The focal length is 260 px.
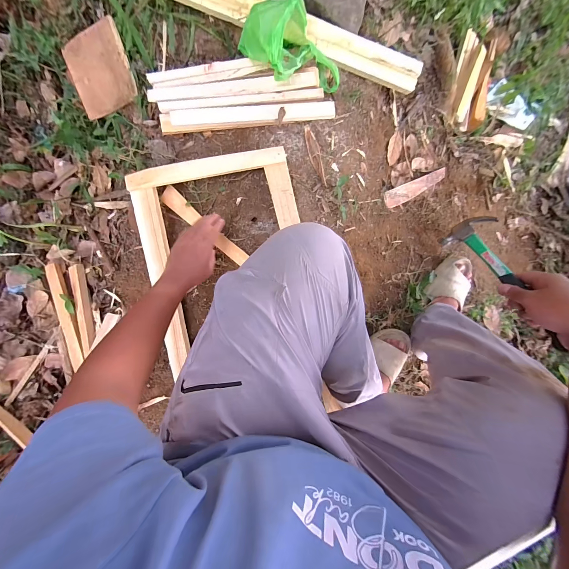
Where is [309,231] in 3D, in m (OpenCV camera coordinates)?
(0.037, -0.079, 0.392)

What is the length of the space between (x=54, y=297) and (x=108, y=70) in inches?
25.99

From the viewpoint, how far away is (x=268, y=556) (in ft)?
0.63

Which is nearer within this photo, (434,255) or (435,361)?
(435,361)

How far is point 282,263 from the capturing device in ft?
1.25

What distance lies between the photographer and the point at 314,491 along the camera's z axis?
27.7 cm

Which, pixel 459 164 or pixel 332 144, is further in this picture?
pixel 459 164

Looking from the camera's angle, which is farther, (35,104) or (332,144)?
(35,104)

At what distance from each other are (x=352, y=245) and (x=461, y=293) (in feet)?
1.21

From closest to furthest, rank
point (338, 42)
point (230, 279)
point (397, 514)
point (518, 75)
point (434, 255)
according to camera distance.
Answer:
point (397, 514), point (230, 279), point (338, 42), point (434, 255), point (518, 75)

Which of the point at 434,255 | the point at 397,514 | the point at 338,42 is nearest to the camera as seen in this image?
the point at 397,514

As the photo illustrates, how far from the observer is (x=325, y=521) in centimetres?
25.3

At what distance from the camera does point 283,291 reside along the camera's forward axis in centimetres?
36.9

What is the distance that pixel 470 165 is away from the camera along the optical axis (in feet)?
3.13

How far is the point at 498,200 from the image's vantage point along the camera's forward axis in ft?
3.35

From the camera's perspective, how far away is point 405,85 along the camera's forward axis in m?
0.70

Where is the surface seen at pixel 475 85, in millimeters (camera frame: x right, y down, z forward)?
(651, -680, 900)

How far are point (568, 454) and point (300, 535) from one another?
32.0cm

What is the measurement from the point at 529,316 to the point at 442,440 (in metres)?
0.22

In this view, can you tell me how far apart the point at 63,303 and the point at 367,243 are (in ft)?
3.09

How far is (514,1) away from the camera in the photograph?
1037 mm

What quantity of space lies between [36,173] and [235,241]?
0.77 meters

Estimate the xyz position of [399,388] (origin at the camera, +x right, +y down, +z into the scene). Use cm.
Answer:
(35.3, 32.0, 81.3)
